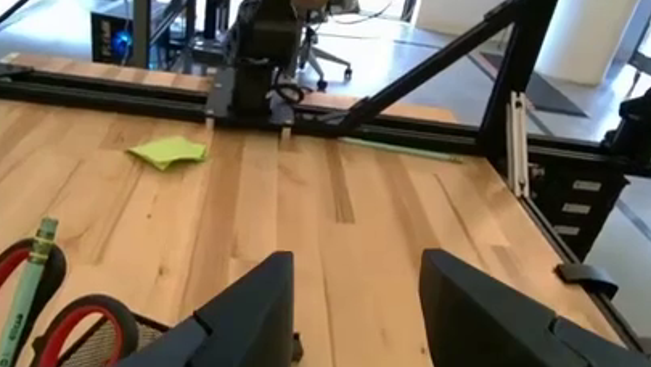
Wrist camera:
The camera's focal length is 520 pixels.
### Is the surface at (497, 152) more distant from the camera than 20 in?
yes

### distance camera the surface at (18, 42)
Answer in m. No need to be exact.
3.11 m

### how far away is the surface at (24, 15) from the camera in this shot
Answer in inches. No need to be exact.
142 in

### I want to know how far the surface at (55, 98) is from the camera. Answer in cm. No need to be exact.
70 cm

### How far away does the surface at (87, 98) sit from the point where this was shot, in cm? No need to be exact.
71 cm

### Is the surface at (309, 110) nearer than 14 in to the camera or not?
no

